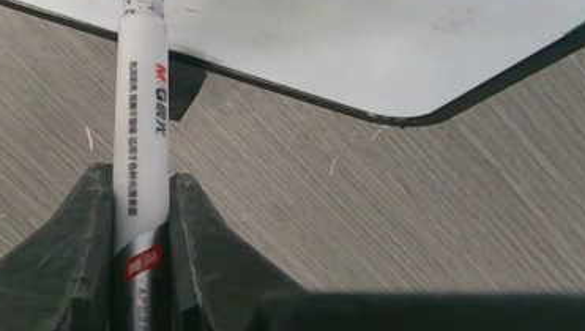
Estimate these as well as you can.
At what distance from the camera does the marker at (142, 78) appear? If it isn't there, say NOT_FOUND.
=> 5 in
